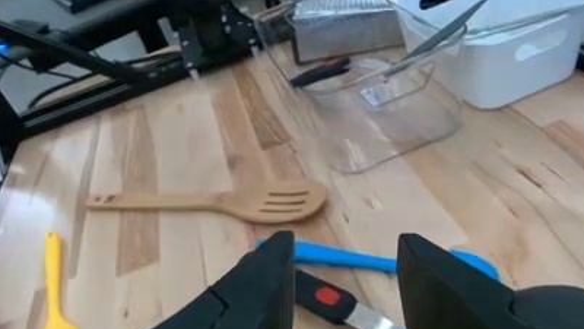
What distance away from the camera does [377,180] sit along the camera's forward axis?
0.469 meters

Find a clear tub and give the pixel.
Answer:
(383,103)

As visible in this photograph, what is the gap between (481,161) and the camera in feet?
1.476

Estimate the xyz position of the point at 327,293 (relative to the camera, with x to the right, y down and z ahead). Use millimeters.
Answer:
(27, 96, 353)

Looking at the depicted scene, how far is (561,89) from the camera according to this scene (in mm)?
498

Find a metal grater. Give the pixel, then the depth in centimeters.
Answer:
(337, 24), 66.4 centimeters

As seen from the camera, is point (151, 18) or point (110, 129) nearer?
point (110, 129)

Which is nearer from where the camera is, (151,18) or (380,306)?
(380,306)

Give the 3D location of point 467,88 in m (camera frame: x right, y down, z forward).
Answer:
(0.189, -0.081, 0.505)

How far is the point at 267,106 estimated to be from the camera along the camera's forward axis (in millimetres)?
646

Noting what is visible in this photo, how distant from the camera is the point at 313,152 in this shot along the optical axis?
0.535 meters

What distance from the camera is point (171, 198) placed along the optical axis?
53.5cm

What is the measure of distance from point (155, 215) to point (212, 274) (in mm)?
129

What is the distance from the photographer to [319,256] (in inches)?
15.80

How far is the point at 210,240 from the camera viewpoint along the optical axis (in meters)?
0.468

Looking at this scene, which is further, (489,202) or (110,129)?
(110,129)

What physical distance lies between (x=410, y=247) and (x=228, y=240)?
383mm

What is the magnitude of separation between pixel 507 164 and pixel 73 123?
658 millimetres

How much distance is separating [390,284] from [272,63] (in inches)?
18.41
